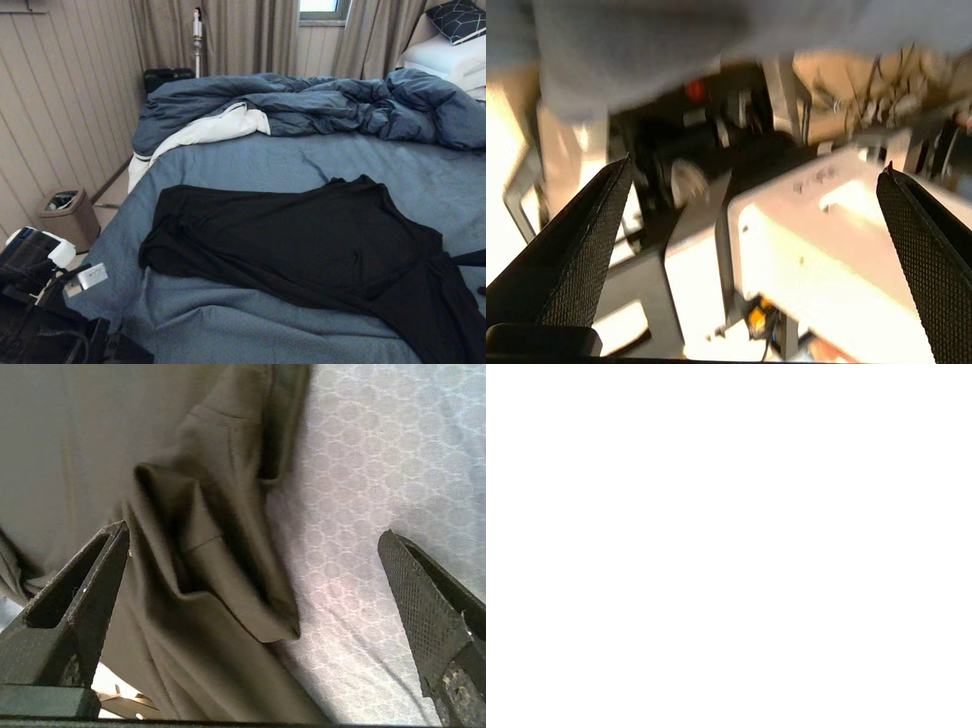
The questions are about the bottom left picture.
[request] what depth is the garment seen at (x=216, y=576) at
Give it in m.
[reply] Looks like 0.144 m.
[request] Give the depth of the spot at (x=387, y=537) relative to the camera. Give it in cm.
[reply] The spot at (x=387, y=537) sits about 12.0 cm away.
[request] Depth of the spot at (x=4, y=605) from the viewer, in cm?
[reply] Around 38.5 cm.
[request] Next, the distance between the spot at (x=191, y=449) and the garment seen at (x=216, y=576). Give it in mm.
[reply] 55 mm
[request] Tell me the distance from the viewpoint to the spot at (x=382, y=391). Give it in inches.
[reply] The camera is 4.6 in from the spot at (x=382, y=391).
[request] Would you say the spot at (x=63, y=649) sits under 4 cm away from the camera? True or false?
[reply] False
